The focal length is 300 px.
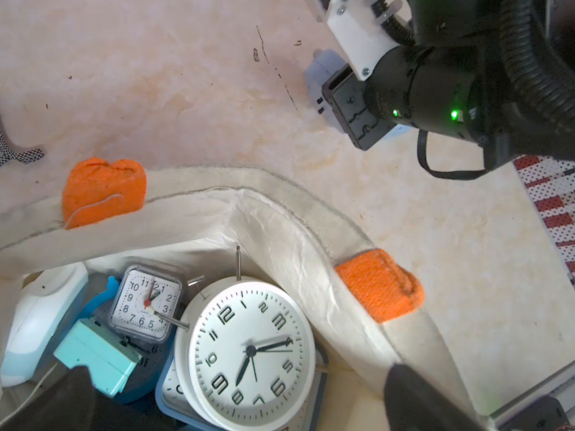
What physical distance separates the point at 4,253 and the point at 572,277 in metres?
0.808

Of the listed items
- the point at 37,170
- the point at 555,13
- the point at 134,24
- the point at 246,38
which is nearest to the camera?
the point at 555,13

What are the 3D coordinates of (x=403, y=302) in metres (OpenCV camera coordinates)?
(0.063, 0.046, 0.184)

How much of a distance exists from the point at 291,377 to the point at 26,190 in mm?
350

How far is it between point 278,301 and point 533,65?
20.7 cm

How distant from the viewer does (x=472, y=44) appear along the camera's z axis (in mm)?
186

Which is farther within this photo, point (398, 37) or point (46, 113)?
point (46, 113)

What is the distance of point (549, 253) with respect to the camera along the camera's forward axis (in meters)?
0.559

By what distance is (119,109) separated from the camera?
372 millimetres

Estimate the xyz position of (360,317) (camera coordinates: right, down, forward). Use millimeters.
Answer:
(44, 61, 203)

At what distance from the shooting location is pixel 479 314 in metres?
0.489

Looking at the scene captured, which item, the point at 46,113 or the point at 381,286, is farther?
the point at 46,113

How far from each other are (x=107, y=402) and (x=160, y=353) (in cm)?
5.9

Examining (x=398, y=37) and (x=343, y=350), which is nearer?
(x=343, y=350)

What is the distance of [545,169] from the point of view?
0.608 metres

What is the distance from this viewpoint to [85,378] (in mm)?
85

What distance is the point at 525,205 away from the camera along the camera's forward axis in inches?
22.38

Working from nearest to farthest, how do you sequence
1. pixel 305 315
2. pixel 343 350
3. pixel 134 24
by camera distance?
pixel 343 350, pixel 305 315, pixel 134 24

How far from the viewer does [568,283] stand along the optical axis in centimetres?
55.8

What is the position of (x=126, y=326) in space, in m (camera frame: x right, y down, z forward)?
(-0.157, 0.102, 0.273)

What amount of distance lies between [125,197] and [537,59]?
0.683 ft

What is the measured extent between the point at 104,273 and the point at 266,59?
1.208 feet

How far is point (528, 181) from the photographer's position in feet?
2.085
